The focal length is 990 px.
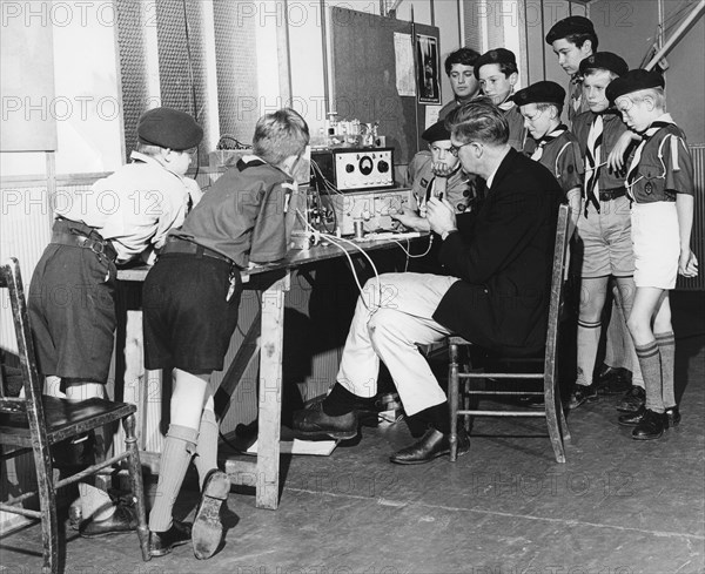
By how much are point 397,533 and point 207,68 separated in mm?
2253

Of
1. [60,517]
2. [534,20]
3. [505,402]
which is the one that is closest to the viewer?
[60,517]

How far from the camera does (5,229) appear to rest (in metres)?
3.53

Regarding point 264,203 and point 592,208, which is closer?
point 264,203

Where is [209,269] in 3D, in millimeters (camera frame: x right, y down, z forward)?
(-475, -59, 3309)

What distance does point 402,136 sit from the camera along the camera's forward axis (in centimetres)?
591

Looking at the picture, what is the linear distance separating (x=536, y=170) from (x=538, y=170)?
0.7 inches

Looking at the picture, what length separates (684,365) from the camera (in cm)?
598

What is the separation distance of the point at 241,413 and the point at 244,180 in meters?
1.60

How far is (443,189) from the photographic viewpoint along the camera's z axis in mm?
5148

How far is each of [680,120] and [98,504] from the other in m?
6.68

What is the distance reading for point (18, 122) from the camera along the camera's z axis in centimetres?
356

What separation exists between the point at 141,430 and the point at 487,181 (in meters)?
1.74

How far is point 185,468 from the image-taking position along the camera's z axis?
3264mm

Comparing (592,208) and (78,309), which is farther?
(592,208)

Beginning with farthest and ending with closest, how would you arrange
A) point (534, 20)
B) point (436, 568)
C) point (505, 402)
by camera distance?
point (534, 20) → point (505, 402) → point (436, 568)

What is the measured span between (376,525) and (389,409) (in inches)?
56.2

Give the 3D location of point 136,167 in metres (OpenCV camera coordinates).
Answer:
(-0.73, -0.41, 3.37)

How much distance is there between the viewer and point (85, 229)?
11.0 feet

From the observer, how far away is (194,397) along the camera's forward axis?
10.9 feet

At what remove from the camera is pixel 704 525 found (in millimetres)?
3408

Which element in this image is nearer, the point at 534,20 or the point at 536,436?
the point at 536,436

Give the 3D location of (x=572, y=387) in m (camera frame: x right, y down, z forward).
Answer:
(1.19, 0.55, 5.37)
